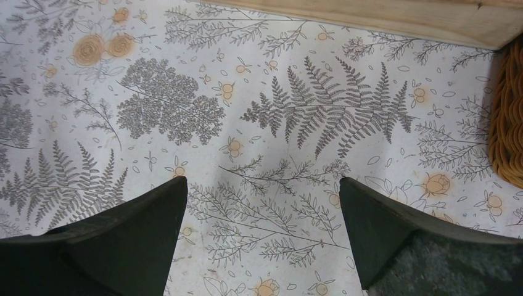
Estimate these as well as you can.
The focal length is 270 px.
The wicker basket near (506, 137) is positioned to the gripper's right.
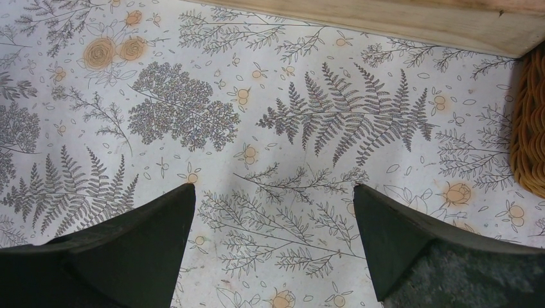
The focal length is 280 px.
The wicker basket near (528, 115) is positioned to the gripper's right.
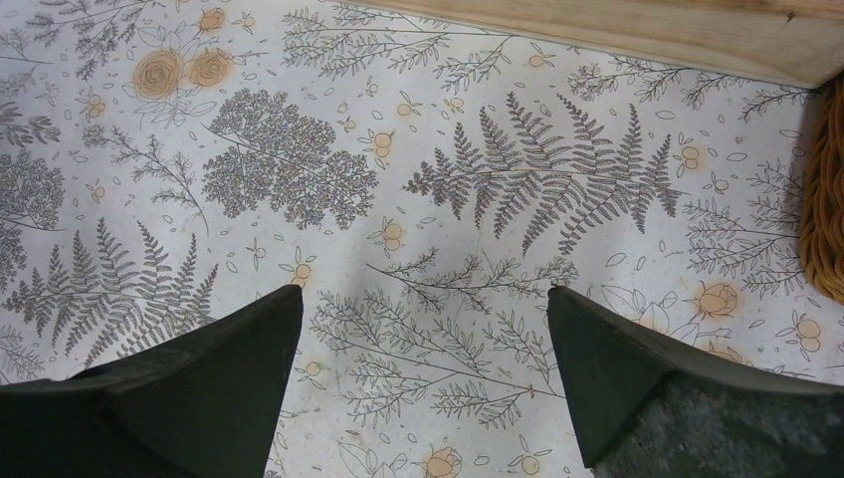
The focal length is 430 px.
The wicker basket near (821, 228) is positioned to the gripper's right.
